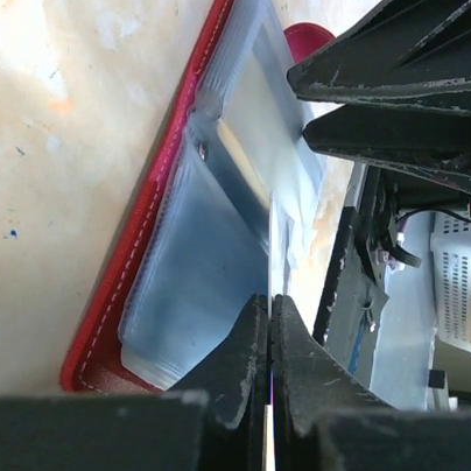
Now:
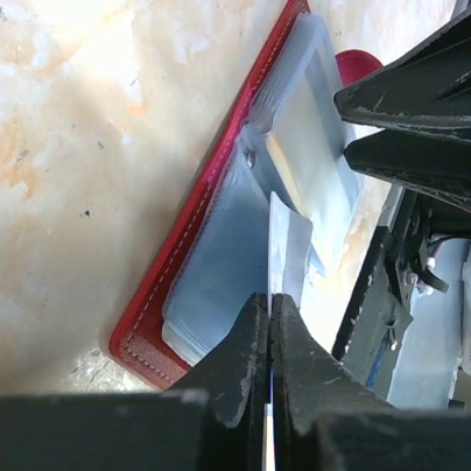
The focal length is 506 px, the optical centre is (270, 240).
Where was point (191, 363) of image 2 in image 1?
[164, 382]
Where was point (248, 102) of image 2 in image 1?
[193, 87]
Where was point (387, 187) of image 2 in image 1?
[350, 165]
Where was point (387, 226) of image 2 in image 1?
[354, 206]
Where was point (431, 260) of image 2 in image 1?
[401, 235]
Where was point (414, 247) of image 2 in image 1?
[383, 225]
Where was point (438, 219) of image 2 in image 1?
[404, 193]
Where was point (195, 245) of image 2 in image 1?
[148, 254]
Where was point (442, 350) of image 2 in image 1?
[418, 323]
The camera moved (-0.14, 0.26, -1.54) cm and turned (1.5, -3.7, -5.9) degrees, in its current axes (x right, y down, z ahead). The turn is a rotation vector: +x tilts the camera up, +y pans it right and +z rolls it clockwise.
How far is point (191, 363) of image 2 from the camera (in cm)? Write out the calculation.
Match in image 1: (164, 382)
Lens distortion: small
Corrected for the turn = (164, 382) rotated by (-1.5, 3.7, 5.9) degrees = (182, 385)
Parallax in y = 385 - 363 = 22 px
Pixels from centre = 385 - 240 = 145 px
Depth = (focal length · move down - pixels from centre · move ahead) / parallax = (506 · 0.26 - 145 · (-1.54)) / 22 = (131.56 - (-223.3)) / 22 = 354.86 / 22 = 16.1 cm
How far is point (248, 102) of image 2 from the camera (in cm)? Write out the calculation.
Match in image 1: (193, 87)
Lens distortion: small
Corrected for the turn = (193, 87) rotated by (-1.5, 3.7, 5.9) degrees = (242, 97)
Parallax in x = 242 - 248 = -6 px, too small to triangulate
Depth by eye ≈ 17.5 cm
